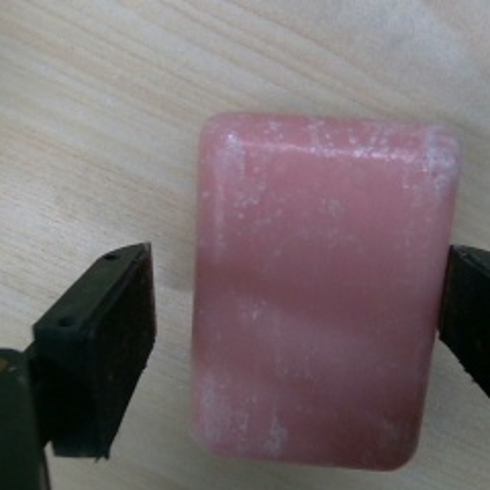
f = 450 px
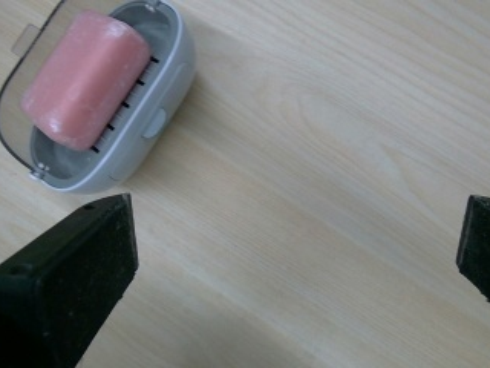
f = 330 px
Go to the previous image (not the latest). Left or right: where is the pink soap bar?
right
